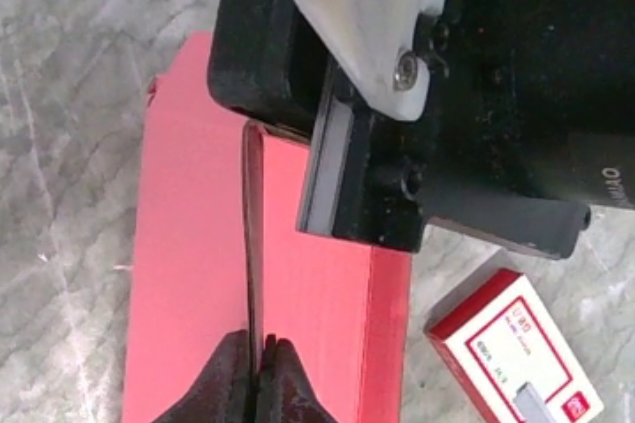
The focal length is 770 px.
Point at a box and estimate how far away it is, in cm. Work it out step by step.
Pixel: (497, 340)
Edge pixels: (473, 400), (564, 338)
Apparent size = √((564 - 473)² + (400 - 338)²) = 110 px
Actual size ≈ 4.0 cm
Distance from the camera = focal length · actual size / apparent size = 770 · 4.0 / 110 = 28.0 cm
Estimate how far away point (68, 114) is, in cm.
22.3
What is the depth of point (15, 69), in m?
0.216
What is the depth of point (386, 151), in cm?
11.2
